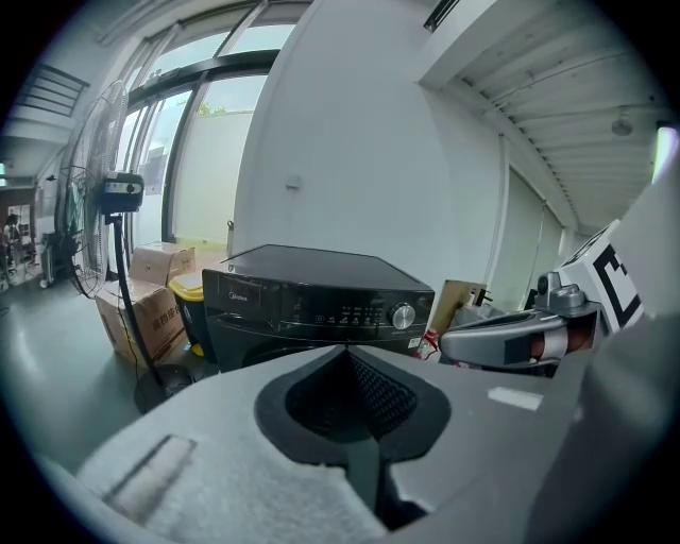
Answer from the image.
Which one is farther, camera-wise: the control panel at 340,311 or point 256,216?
point 256,216
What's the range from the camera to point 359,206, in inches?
approx. 40.3 inches
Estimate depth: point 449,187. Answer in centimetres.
approx. 108.5 centimetres
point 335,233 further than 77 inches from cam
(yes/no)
no
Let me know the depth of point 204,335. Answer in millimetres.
approx. 770 millimetres
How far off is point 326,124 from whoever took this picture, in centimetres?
approx. 85.9 centimetres
